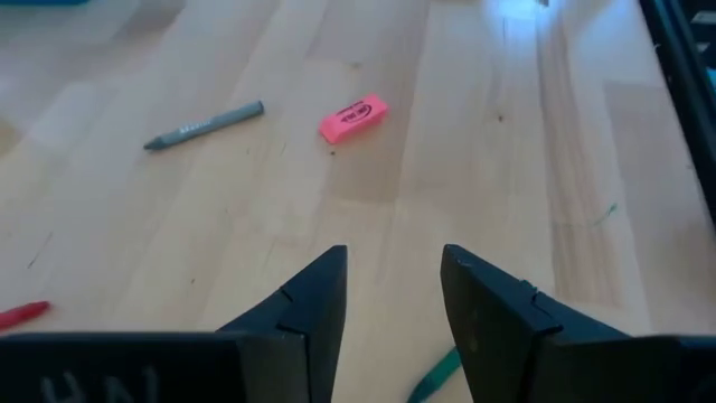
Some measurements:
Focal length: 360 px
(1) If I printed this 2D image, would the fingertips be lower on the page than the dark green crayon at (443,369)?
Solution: No.
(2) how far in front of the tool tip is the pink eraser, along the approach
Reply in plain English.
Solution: Around 17.4 centimetres forward.
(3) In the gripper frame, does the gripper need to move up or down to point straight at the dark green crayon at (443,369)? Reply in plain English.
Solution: Move down.
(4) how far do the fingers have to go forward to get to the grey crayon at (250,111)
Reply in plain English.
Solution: Roughly 18.3 centimetres.
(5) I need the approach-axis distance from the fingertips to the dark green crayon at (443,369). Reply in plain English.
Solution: 4.4 centimetres ahead.
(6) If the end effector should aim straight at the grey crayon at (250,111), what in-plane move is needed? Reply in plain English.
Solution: 9.5 centimetres left and 2.9 centimetres up, roughly.
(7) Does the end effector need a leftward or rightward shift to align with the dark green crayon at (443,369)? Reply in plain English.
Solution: Right, that's it.
